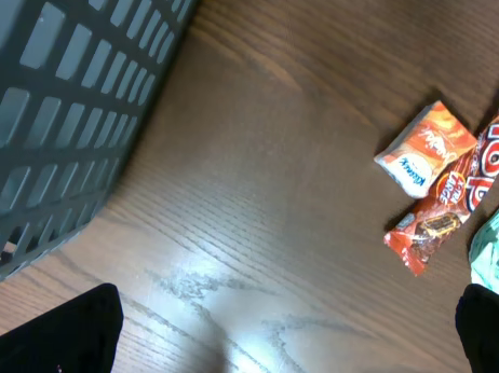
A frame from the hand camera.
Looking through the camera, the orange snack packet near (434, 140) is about 0.295 meters away.
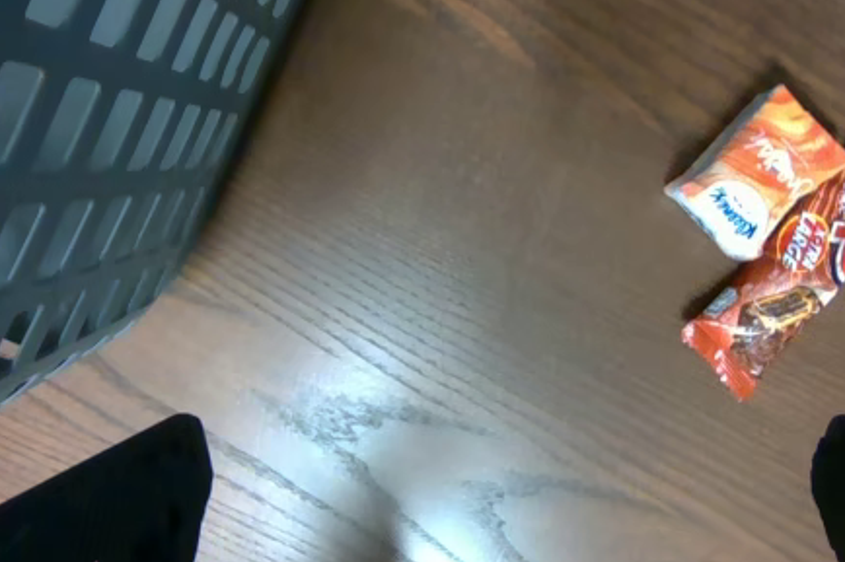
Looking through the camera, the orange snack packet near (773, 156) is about 0.298 meters away.
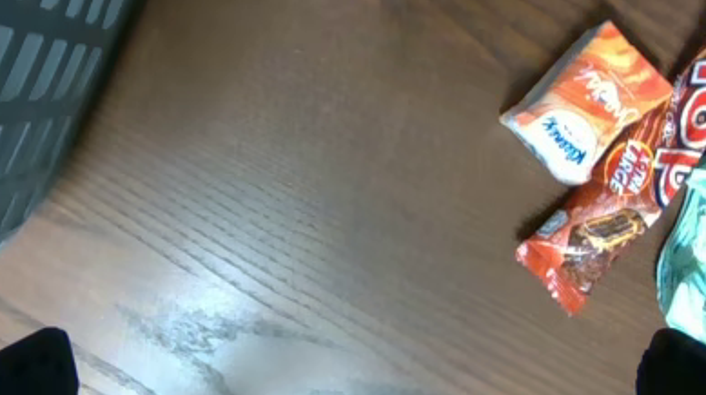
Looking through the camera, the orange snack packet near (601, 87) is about 0.298 meters away.
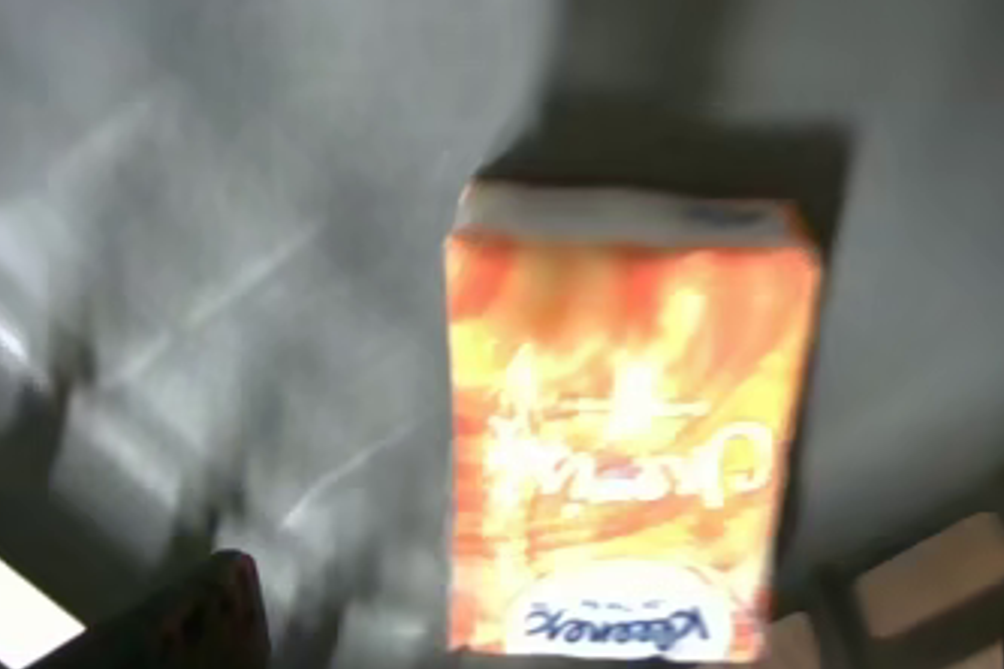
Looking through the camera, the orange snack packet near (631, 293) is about 0.135 meters away.
